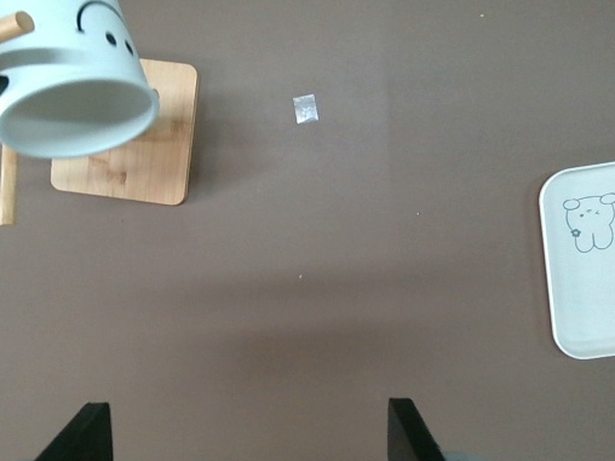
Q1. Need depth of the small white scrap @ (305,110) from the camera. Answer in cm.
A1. ~53.5 centimetres

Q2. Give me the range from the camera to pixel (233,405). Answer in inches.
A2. ~22.3 inches

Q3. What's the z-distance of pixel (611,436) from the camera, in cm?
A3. ~56.7 centimetres

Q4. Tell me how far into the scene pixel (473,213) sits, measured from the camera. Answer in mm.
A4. ~545 millimetres

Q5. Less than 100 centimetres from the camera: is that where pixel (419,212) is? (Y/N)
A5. Y

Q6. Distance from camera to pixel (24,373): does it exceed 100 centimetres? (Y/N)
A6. N

